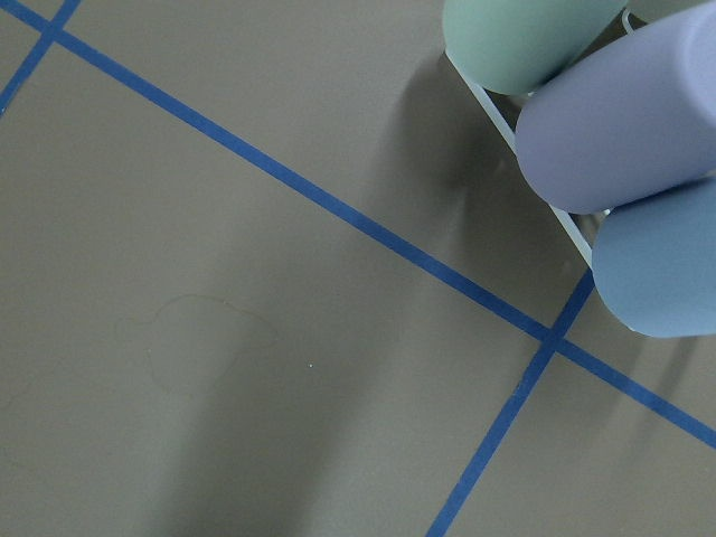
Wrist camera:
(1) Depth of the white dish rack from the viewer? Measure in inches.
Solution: Relative to the camera, the white dish rack sits at a depth of 13.2in.
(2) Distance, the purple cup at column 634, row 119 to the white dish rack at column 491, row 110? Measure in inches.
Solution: From the purple cup at column 634, row 119 to the white dish rack at column 491, row 110 it is 5.6in.
